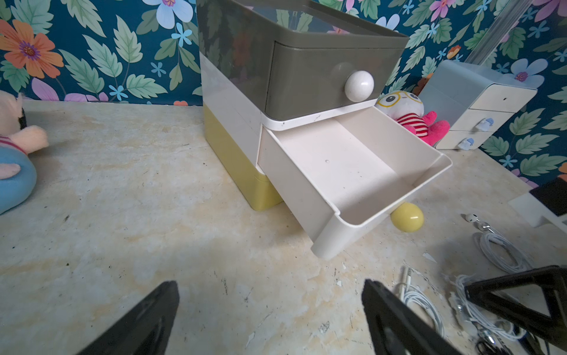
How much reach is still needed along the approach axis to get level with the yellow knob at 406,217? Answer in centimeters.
8.8
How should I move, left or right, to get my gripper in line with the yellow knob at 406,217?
right
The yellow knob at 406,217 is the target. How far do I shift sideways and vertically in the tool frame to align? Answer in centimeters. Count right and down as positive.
(12.5, 2.7)
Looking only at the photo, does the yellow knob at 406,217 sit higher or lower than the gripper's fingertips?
higher
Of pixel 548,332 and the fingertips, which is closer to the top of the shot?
the fingertips
